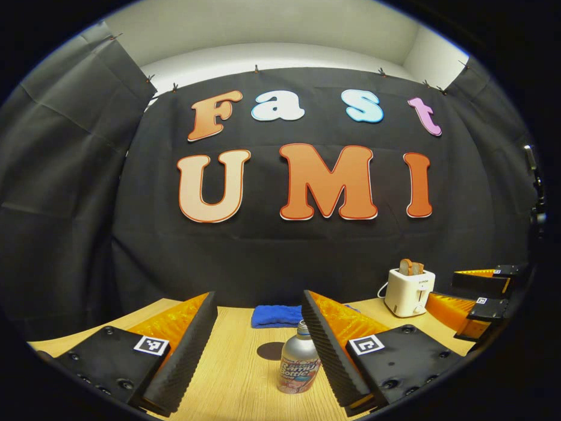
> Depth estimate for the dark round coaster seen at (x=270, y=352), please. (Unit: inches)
15.2 inches
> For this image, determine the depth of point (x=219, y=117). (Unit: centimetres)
73.8 centimetres
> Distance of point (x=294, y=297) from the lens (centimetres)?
67.0 centimetres
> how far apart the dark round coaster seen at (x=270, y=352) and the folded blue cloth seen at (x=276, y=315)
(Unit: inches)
6.8 inches
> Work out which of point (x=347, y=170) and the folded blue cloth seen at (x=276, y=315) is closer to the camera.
the folded blue cloth seen at (x=276, y=315)
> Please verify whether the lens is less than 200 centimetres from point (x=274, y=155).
yes
